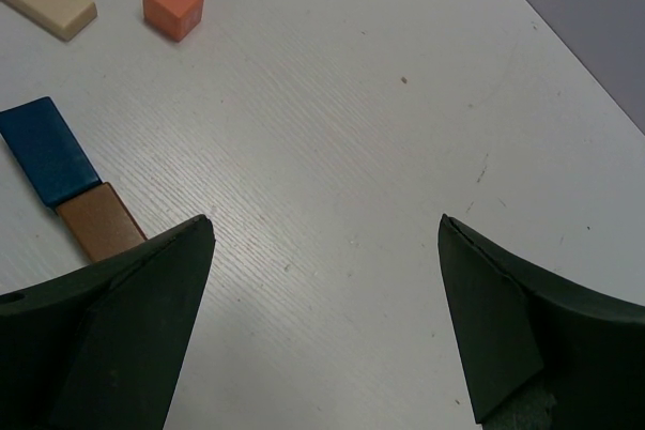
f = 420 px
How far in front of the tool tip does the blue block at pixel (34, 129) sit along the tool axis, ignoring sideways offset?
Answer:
85 millimetres
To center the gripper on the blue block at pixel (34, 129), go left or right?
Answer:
left
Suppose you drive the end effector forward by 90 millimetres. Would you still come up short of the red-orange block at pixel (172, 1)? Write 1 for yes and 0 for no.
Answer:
1
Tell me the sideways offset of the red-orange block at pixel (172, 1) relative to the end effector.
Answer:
110 millimetres left
